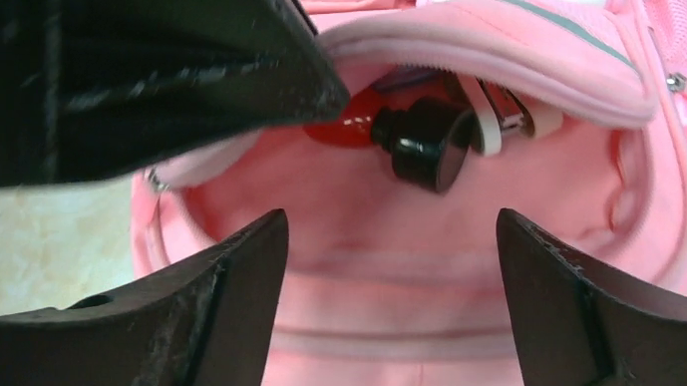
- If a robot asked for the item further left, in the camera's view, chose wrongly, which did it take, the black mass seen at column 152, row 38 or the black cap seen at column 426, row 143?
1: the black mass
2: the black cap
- 2
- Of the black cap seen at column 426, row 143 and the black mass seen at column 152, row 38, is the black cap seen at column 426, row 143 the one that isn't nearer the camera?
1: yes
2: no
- 1
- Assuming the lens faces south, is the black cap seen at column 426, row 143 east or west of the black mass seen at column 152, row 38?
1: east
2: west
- 2
